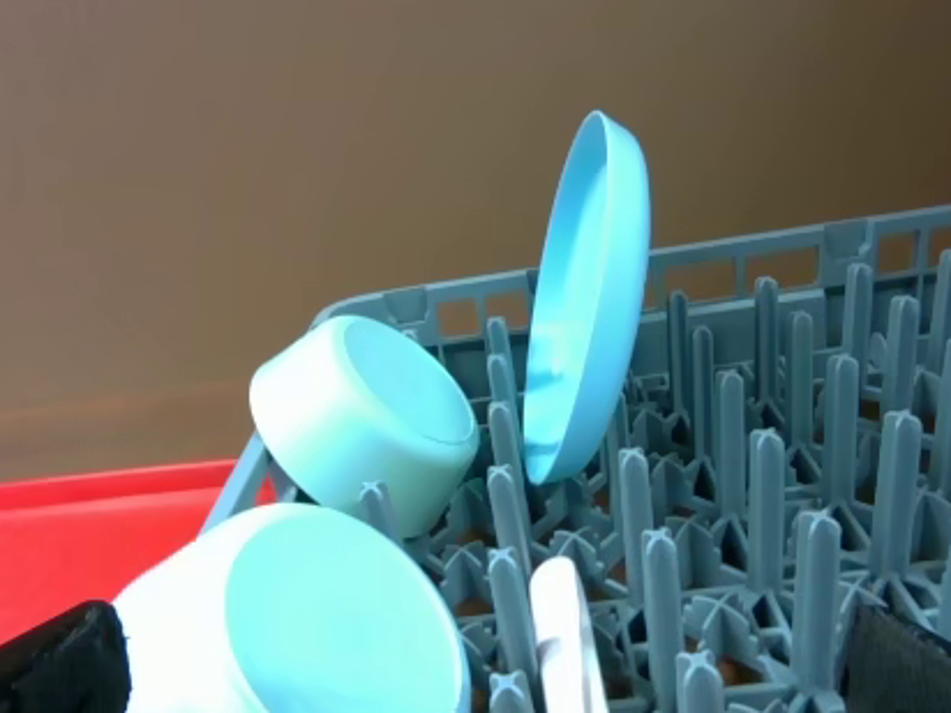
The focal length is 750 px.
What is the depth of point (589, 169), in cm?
39.7
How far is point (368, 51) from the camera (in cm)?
54.2
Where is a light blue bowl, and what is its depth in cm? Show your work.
Position in the image: (587, 365)
Edges: (562, 476), (615, 122)
Size in the image = √((615 - 562)² + (476 - 122)²) = 358 px
Actual size ≈ 15.5 cm
Depth = focal length × actual size / size in the image = 750 × 15.5 / 358 = 32.5 cm
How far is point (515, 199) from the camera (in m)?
0.585
